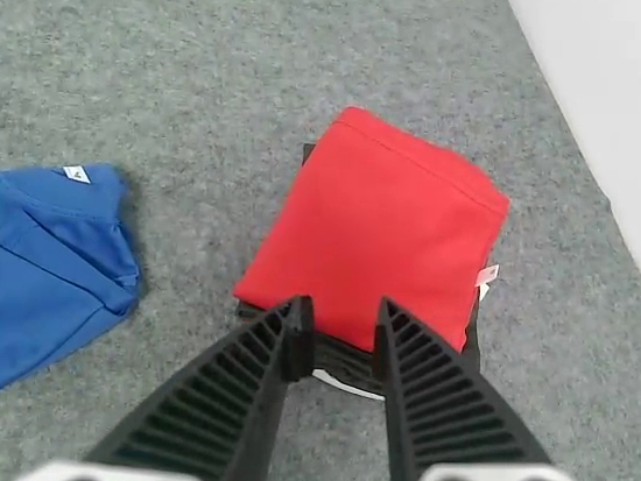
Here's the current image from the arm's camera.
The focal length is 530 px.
Which one is more in the foreground, the dark folded garment at pixel (346, 356) or point (96, 0)?
dark folded garment at pixel (346, 356)
Quick one: depth of point (105, 125) in millimetres?
382
How far is point (441, 412) from where the picture was taken in millimetres?
91
What distance separates point (434, 303) from point (441, 412) in millimetres?
246
Which of these two is further from the camera: point (434, 303), point (537, 96)?
point (537, 96)
How far do you reckon point (105, 125) is from the dark folded garment at pixel (346, 356) in millimetres?
236
Determine whether point (175, 464) is positioned at a distance of less than 100 mm from the camera. (Y/N)
Y.
How far off is point (82, 225) from whoever took this picture in millimetres?
332
